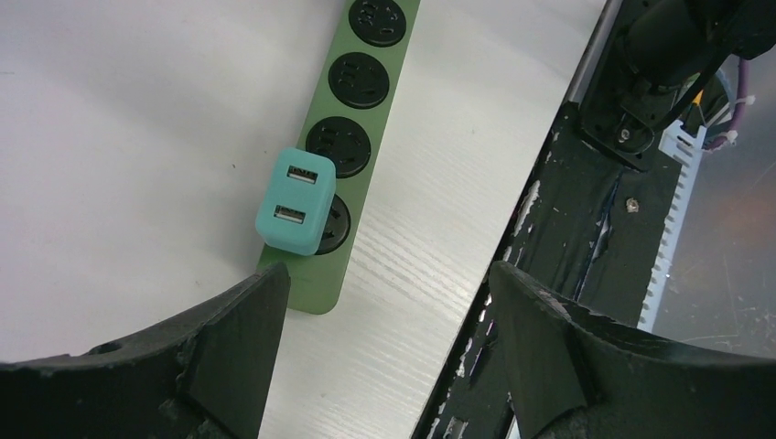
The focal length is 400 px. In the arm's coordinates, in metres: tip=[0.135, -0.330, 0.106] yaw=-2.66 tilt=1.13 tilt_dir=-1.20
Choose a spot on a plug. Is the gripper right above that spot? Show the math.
Plug: at (295, 201)
Spot straight below the gripper: (354, 288)
Offset right in the image ≈ -0.035 m
Offset up in the image ≈ 0.030 m
Image right, in the arm's axes = (cos(yaw), sin(yaw)) = (cos(-2.66), sin(-2.66)) = (-0.886, -0.463)
Image up, in the arm's axes = (-sin(yaw), cos(yaw)) = (0.463, -0.886)
Move = offset right × image right + offset up × image up = -0.035 × (-0.886, -0.463) + 0.030 × (0.463, -0.886) = (0.045, -0.010) m
New position = tip + move = (0.135, -0.330) + (0.045, -0.010) = (0.180, -0.340) m
Length of the move = √(0.045² + (-0.010)²) = 0.046 m
Lined up (within 0.02 m)? 0.046 ≥ 0.02, so no
